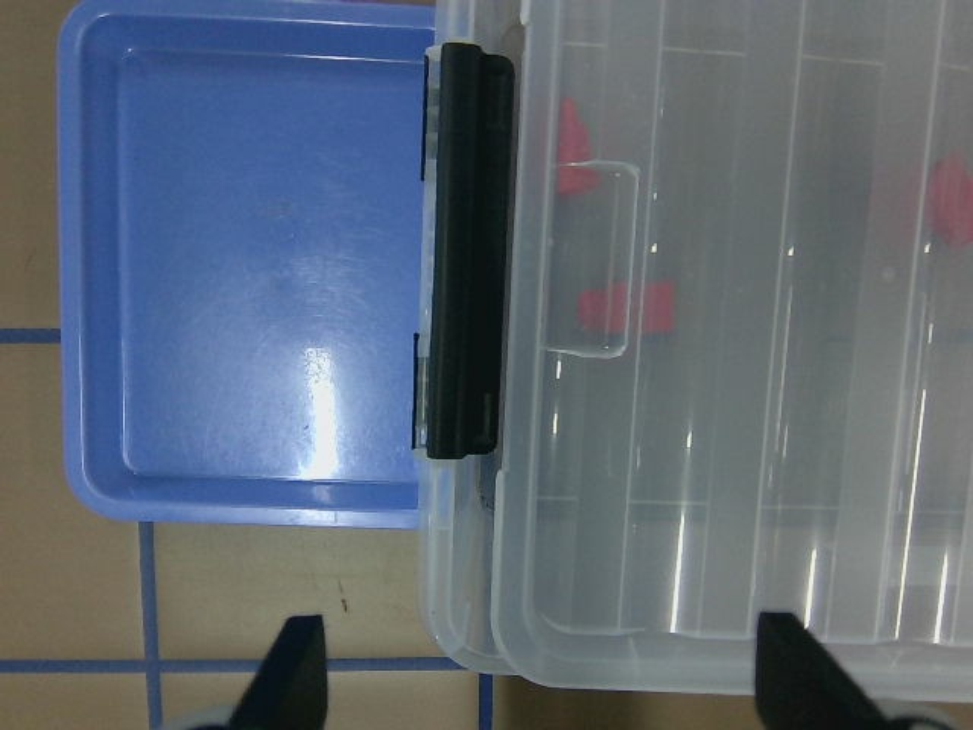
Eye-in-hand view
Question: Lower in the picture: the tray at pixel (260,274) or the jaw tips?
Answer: the jaw tips

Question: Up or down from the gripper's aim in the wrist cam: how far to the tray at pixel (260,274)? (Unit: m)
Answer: up: 0.09

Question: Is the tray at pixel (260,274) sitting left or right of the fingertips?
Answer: left

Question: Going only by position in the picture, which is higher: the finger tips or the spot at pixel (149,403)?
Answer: the spot at pixel (149,403)

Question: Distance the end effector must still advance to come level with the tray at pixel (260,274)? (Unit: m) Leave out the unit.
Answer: 0.32

